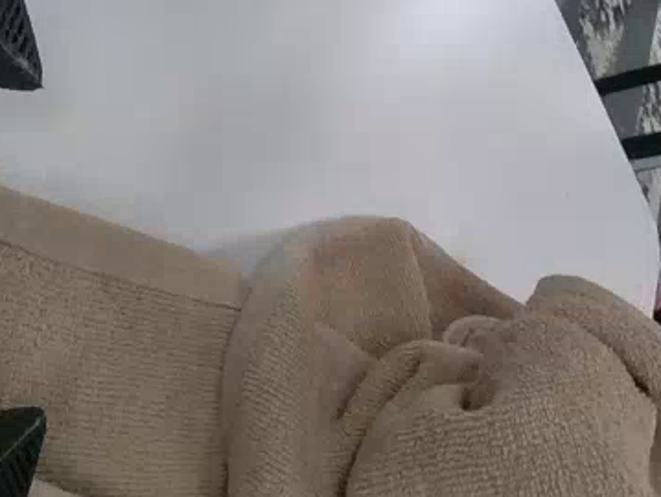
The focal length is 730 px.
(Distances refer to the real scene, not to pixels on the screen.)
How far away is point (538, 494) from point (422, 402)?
0.147ft

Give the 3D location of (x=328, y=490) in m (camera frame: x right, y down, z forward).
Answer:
(-0.001, 0.082, 0.246)

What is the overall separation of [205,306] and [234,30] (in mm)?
117

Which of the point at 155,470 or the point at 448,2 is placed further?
the point at 448,2

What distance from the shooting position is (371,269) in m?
0.34

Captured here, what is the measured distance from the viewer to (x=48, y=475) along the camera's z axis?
0.705 ft

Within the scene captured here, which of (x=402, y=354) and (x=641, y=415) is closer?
(x=641, y=415)

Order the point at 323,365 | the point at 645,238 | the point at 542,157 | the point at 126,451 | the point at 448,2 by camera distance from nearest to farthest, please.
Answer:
the point at 126,451
the point at 323,365
the point at 448,2
the point at 542,157
the point at 645,238

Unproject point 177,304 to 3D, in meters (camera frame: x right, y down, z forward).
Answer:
(-0.053, 0.020, 0.253)

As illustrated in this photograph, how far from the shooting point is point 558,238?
0.52 m

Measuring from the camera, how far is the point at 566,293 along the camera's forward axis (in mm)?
270

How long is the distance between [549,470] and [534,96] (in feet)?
1.21

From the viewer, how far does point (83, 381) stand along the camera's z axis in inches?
8.89

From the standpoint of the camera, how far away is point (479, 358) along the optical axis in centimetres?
28.7

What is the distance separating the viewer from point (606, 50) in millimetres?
3322

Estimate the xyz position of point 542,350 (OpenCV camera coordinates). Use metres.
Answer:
(0.069, 0.033, 0.237)

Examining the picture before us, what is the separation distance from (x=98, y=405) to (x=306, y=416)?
0.241ft

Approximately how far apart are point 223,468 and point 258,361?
0.04m

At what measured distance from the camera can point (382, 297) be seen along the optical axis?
1.127 feet

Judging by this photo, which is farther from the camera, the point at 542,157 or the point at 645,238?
the point at 645,238

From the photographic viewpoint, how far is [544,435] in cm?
21.2

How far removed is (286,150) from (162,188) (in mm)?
71

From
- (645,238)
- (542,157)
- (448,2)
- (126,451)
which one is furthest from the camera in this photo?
(645,238)
